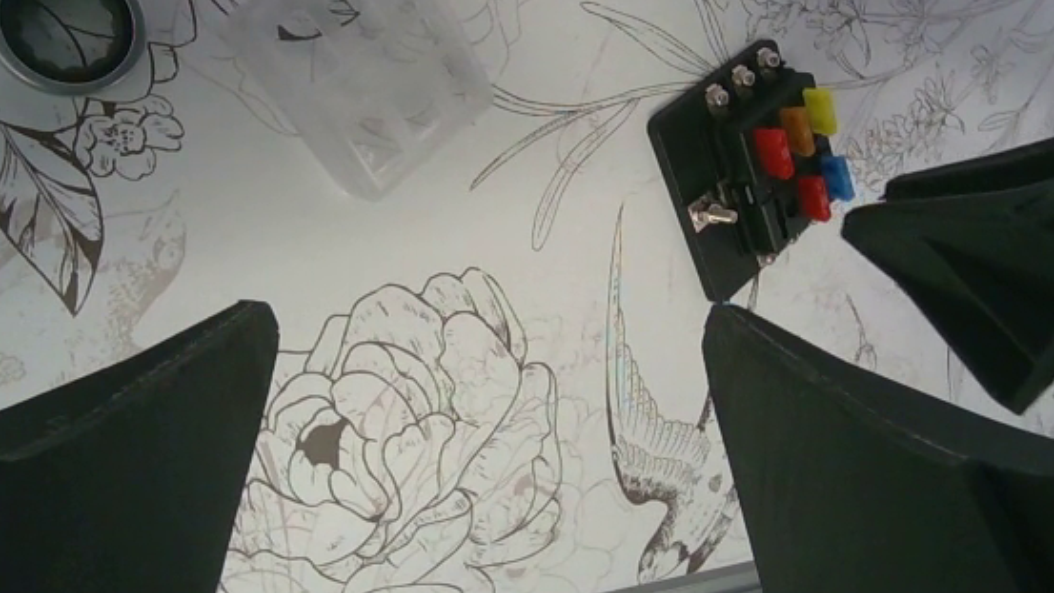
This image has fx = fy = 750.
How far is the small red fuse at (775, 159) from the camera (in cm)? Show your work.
Physical size ≈ 2.0 cm
Opposite edges: (767, 128), (780, 178)
Apparent size = sqrt((780 - 767)^2 + (178 - 128)^2) = 52 px
Distance from the camera = focal length * physical size / apparent size = 750 * 2.0 / 52 = 28.8 cm
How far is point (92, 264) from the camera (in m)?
0.18
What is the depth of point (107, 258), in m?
0.19
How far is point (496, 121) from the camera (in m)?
0.24
